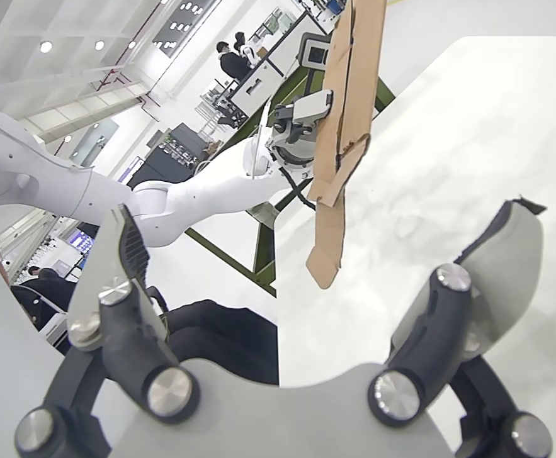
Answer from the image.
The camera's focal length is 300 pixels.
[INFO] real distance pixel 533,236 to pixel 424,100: 56 cm
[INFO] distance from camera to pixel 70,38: 481 cm
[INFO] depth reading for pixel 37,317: 97 cm
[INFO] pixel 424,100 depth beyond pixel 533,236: 46 cm
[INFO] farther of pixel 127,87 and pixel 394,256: Pixel 127,87
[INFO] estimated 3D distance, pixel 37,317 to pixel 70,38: 594 cm
